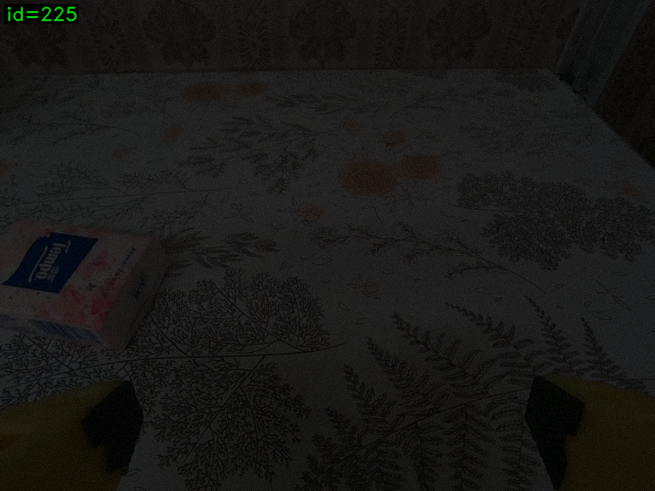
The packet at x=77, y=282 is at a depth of 17.4 cm.
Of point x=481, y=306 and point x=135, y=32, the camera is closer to point x=481, y=306.
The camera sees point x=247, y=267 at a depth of 21.9 cm.
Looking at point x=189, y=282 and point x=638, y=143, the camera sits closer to point x=189, y=282.
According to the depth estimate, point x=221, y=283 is 21.1 cm from the camera.
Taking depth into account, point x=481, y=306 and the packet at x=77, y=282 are 19.2 cm apart.
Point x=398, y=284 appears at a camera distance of 21.3 cm.
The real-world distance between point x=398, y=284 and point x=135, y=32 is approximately 36.2 cm.
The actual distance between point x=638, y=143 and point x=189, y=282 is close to 43.5 cm.
